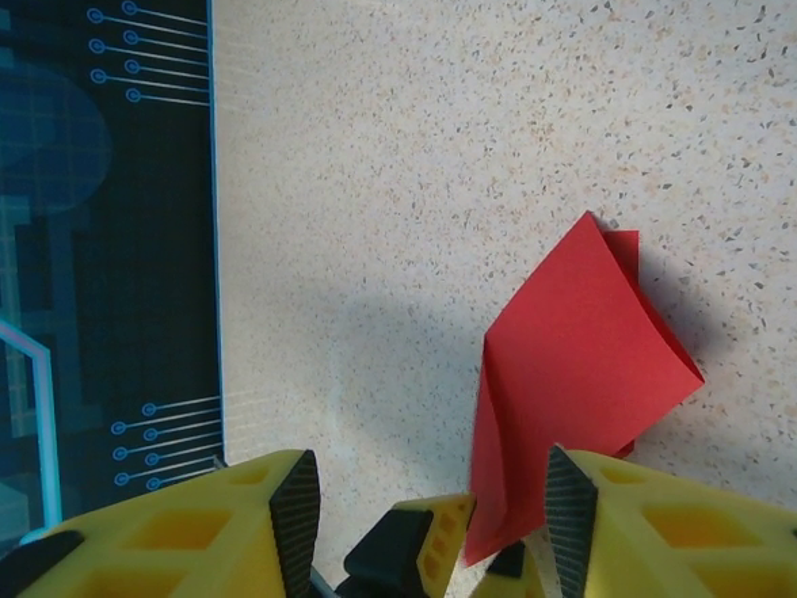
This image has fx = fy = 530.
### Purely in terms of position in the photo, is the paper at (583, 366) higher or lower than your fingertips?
higher

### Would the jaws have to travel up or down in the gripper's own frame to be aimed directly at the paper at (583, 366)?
down

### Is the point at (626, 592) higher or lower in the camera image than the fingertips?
lower

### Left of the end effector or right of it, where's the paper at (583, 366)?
right

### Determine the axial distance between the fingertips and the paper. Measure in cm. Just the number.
12.4

